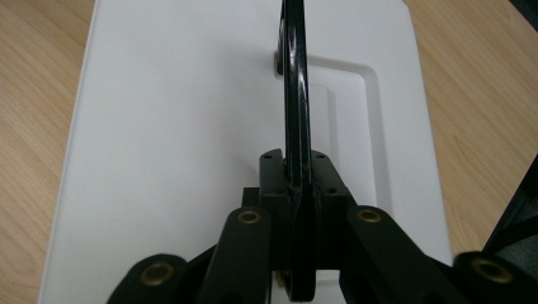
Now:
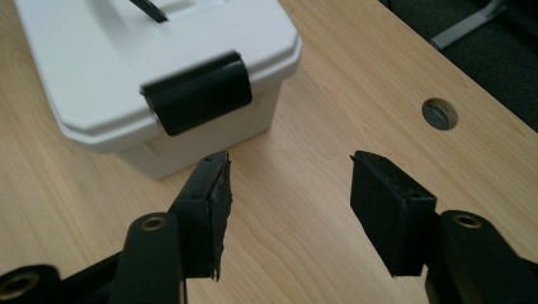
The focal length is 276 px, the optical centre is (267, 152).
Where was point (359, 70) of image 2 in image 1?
out of view
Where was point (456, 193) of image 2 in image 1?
[407, 43]
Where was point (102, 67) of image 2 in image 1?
out of view
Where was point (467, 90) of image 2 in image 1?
out of view
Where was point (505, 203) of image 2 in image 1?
[458, 57]
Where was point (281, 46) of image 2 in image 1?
out of view
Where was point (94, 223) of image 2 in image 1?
out of view
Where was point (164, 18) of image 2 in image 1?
out of view
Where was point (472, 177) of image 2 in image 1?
[425, 27]
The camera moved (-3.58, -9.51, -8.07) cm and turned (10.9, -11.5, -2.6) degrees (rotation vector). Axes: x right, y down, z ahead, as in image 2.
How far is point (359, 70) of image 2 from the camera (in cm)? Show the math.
Match in image 1: out of view, so can't triangulate
Depth by eye ≈ 37.8 cm
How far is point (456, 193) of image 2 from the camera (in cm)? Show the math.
Match in image 1: (407, 43)
Lens distortion: small
Corrected for the turn = (407, 43) rotated by (-10.9, 11.5, 2.6) degrees = (479, 98)
Disparity in y = 98 - 193 = -95 px
Pixels from centre = 98 - 152 = -54 px
Depth = (focal length · move down - pixels from centre · move ahead) / disparity = (276 · (-9.51) - (-54) · (-8.07)) / (-95) = (-2624.76 - 435.78) / (-95) = -3060.54 / (-95) = 32.2 cm
